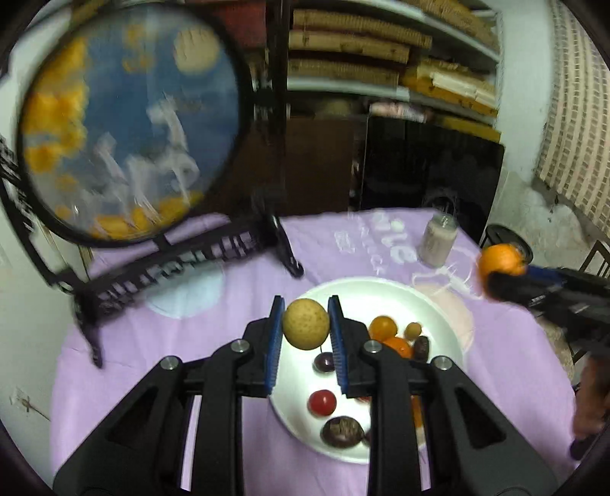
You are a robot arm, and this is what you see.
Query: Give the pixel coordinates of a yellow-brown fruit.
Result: (305,323)
